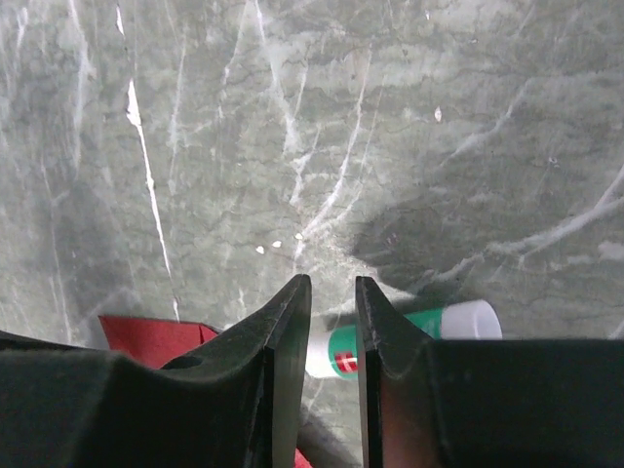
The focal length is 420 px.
Question: Which of the two, the point at (158, 53) or the white-and-green glue stick at (446, 324), is further from the camera?
Answer: The point at (158, 53).

Question: Which of the two, the point at (574, 331) or the point at (20, 28), is further from the camera?
Answer: The point at (20, 28).

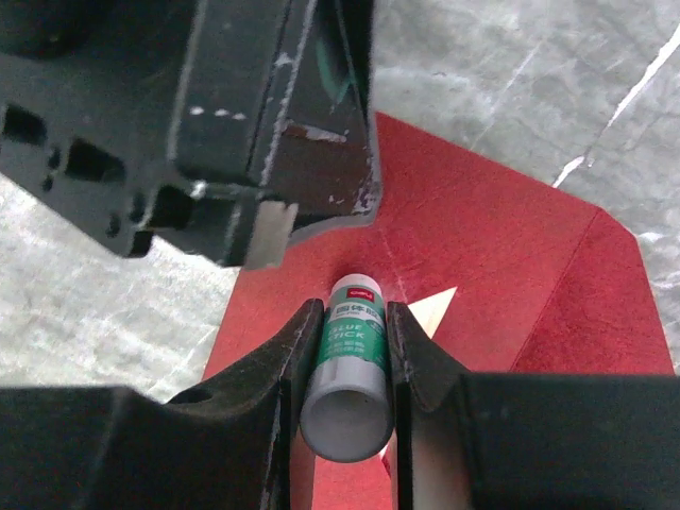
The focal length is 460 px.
Question: Which of the two, the point at (352, 247) or the point at (343, 68), is further from the camera?
Answer: The point at (352, 247).

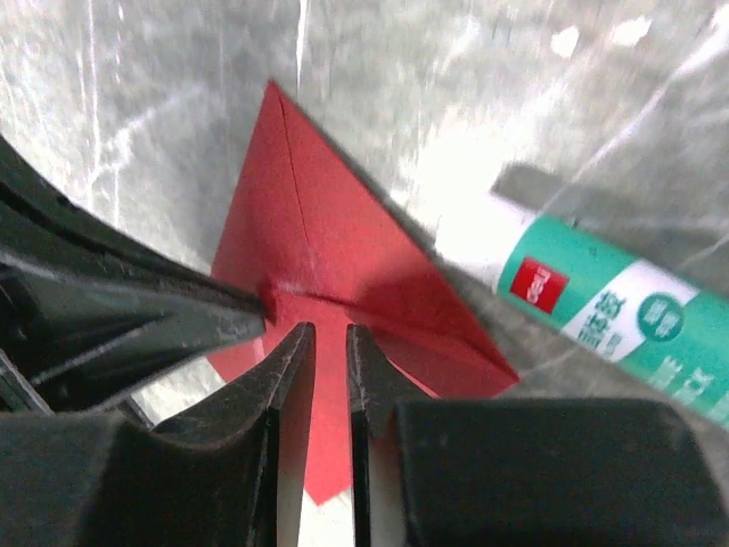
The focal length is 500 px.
Question: Which of the two, the green-and-white glue stick at (656, 331) or the envelope at (314, 244), is further from the camera?
Answer: The envelope.

